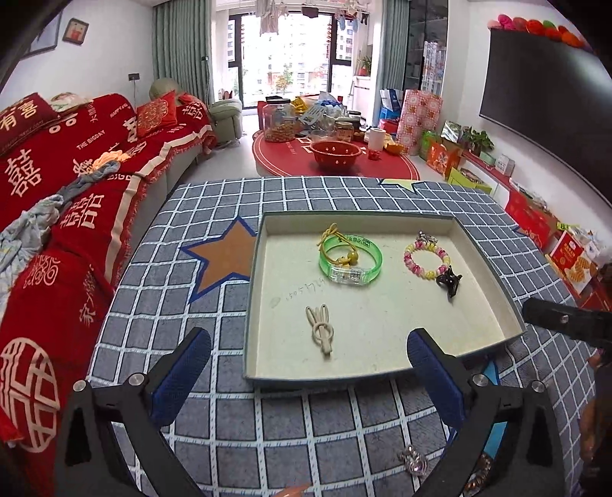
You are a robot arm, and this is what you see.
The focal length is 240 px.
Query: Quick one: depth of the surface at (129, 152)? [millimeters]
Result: The camera is 1059mm from the surface at (129, 152).
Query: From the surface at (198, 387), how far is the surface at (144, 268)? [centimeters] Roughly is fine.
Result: Around 19cm.
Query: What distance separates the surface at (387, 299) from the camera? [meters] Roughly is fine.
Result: Maybe 0.24m.
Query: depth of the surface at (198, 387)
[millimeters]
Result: 169mm or so.
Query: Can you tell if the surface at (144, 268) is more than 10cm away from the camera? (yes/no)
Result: Yes
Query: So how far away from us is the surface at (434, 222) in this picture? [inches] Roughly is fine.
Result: 12in, roughly.
